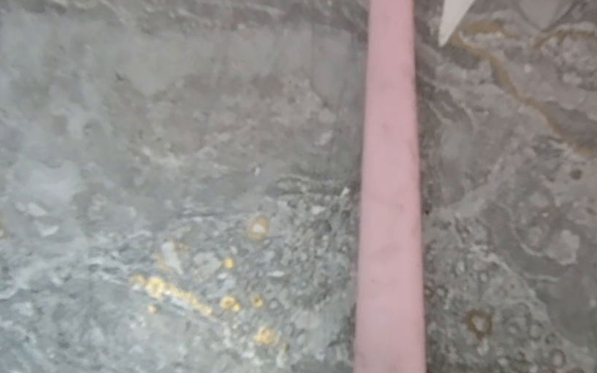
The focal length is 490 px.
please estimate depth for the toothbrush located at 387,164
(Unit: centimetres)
The z-distance from the camera to the toothbrush located at 387,164 is 8.8cm.
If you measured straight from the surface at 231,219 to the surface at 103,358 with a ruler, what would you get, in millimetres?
Straight-line distance, the surface at 231,219 to the surface at 103,358: 38mm.
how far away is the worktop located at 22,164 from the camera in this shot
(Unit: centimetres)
From the lens, the worktop located at 22,164 is about 10.8cm away.
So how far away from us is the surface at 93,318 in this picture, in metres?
The surface at 93,318 has a depth from the camera of 0.107m.
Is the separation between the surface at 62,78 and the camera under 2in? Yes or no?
No.
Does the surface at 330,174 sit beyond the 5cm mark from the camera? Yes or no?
Yes.
